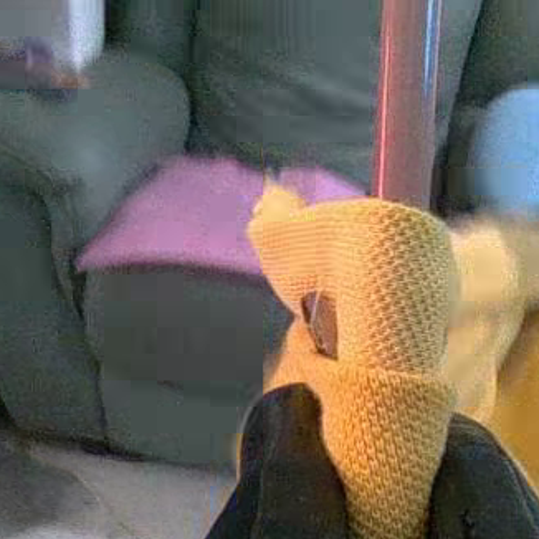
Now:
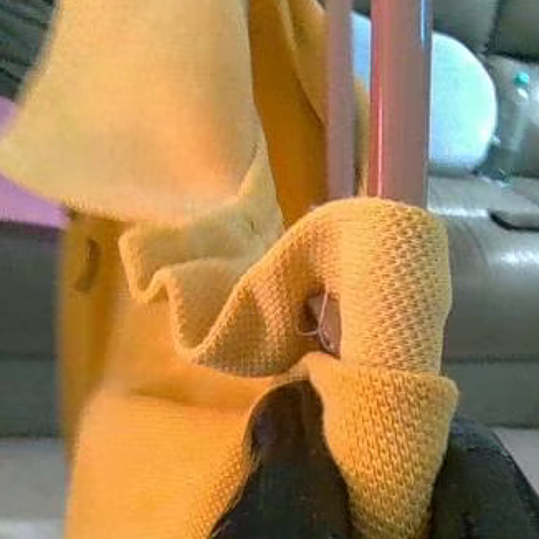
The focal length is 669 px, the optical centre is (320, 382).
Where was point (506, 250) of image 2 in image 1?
out of view
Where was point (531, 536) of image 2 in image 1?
on the gripper
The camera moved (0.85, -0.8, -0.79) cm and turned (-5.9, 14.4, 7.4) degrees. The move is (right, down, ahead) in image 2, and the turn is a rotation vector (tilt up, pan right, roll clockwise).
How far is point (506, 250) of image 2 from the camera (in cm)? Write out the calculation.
Match in image 1: out of view, so can't triangulate
Depth by eye: about 104.6 cm
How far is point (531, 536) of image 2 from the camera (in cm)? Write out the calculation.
Match in image 1: it moves with the camera, so can't triangulate
Depth by eye: about 6.4 cm
